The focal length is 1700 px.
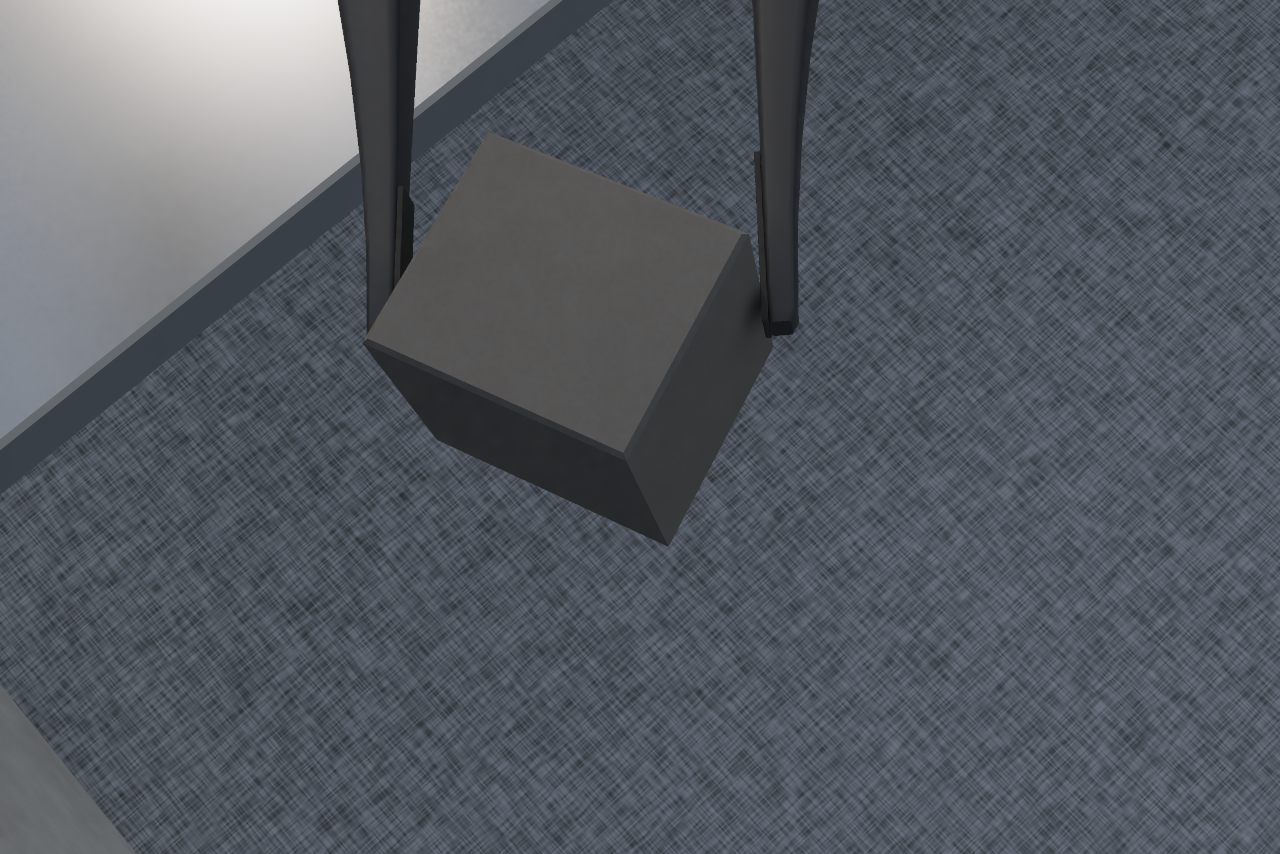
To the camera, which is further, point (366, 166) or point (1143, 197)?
point (1143, 197)

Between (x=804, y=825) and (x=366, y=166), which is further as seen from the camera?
(x=804, y=825)

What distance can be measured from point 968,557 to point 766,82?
990 millimetres

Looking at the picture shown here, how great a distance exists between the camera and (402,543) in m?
1.211

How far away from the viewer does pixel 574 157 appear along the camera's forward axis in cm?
129.8

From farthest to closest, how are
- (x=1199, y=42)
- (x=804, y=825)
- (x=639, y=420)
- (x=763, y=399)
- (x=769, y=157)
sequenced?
(x=1199, y=42), (x=763, y=399), (x=804, y=825), (x=769, y=157), (x=639, y=420)

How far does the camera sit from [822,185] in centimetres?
129.0

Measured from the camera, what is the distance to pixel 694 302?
224 mm

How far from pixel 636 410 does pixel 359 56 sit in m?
0.082

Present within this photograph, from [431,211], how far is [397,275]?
105.0cm

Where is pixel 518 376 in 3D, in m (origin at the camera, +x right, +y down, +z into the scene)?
(-0.016, -0.007, 0.224)

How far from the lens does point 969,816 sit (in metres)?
1.155

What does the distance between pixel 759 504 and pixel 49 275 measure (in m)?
0.730

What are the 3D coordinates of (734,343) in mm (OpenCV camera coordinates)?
(13, -12, 242)

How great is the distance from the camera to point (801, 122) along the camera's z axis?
254mm

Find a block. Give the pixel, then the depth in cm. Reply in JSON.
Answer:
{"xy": [577, 334], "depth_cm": 22.5}

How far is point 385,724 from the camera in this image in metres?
1.174

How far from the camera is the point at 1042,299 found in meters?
1.263
